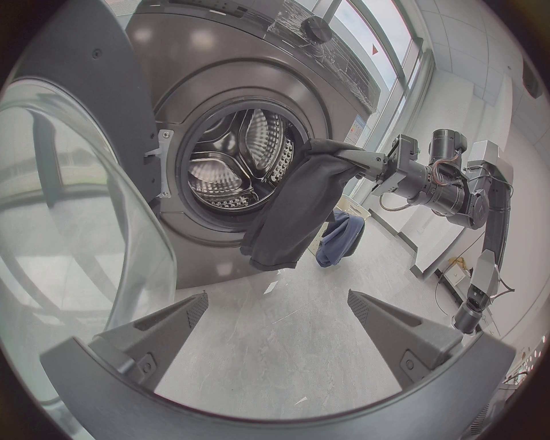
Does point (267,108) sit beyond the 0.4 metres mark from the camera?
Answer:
no
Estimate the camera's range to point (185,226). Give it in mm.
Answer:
The distance from the camera to point (185,226) is 325 millimetres.
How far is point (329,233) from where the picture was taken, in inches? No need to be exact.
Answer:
Point (329,233) appears at a camera distance of 30 inches.
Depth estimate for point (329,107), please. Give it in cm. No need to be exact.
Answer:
The camera sees point (329,107) at a depth of 28 centimetres.
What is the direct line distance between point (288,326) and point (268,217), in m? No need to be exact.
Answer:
The distance from point (288,326) to point (268,217) is 0.52 metres.
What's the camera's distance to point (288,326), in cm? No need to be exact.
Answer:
Point (288,326) appears at a camera distance of 51 centimetres.
